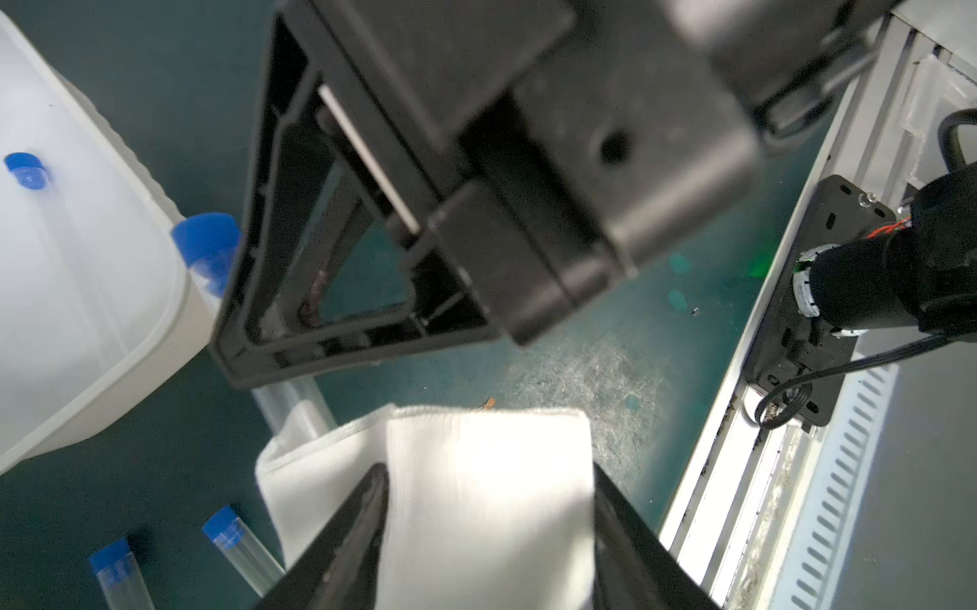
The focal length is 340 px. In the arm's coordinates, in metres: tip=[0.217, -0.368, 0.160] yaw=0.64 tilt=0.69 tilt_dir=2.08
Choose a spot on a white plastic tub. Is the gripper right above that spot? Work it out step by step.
White plastic tub: at (79, 369)
Spot straight below the gripper: (483, 488)
Gap right in the image: about -0.244 m
Gap up in the image: about 0.031 m
Image right, in the arm's axes = (cos(yaw), sin(yaw)) = (cos(0.64), sin(0.64)) = (0.802, 0.597)
Image up, in the arm's axes = (-sin(yaw), cos(yaw)) = (-0.597, 0.802)
Move = gap right * image right + gap up * image up = -0.244 * (0.802, 0.597) + 0.031 * (-0.597, 0.802) = (-0.214, -0.121) m
Goal = tip + move = (0.217, -0.368) + (-0.214, -0.121) = (0.003, -0.489) m
Distance to move = sqrt((-0.214)^2 + (-0.121)^2) = 0.246 m
Lined up (within 0.02 m)? 0.246 >= 0.02, so no
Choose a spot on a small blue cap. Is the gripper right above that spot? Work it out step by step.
Small blue cap: at (110, 555)
Spot straight below the gripper: (483, 488)
Gap right in the image: about -0.206 m
Gap up in the image: about -0.069 m
Image right, in the arm's axes = (cos(yaw), sin(yaw)) = (cos(0.64), sin(0.64)) = (0.802, 0.597)
Image up, in the arm's axes = (-sin(yaw), cos(yaw)) = (-0.597, 0.802)
Move = gap right * image right + gap up * image up = -0.206 * (0.802, 0.597) + (-0.069) * (-0.597, 0.802) = (-0.124, -0.178) m
Goal = tip + move = (0.217, -0.368) + (-0.124, -0.178) = (0.093, -0.546) m
Distance to move = sqrt((-0.124)^2 + (-0.178)^2) = 0.217 m
Lined up (within 0.02 m)? 0.217 >= 0.02, so no
